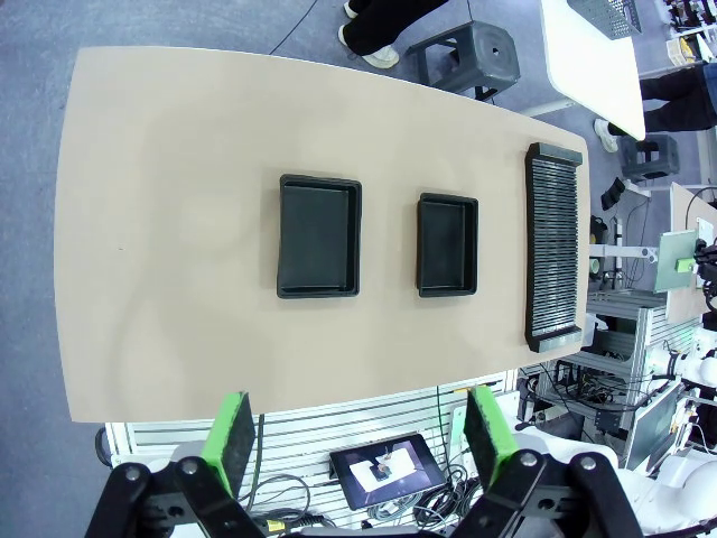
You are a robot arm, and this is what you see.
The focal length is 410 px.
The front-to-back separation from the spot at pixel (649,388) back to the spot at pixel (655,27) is 137.6 cm.
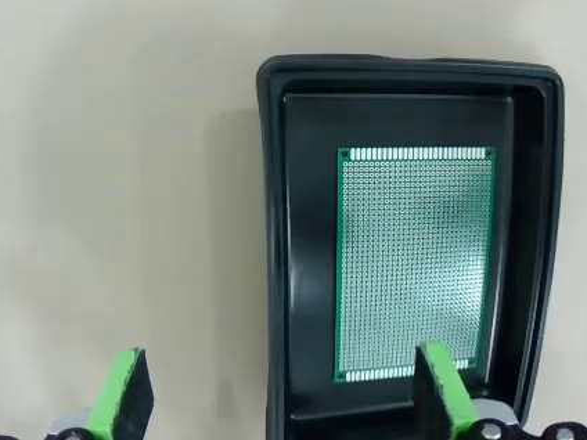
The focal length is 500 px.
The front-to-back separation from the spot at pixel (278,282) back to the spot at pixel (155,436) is 4.5 cm.
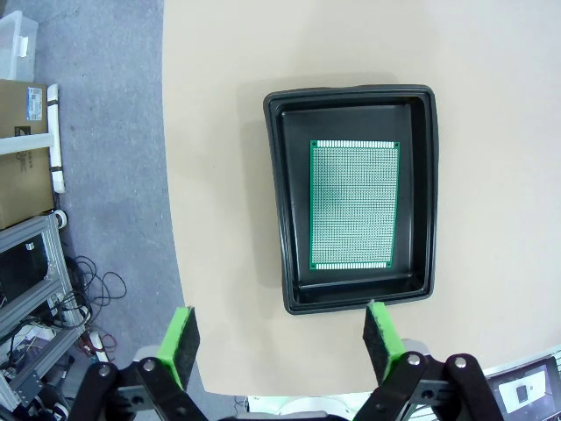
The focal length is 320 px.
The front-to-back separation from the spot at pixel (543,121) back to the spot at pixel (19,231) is 69.2 cm.
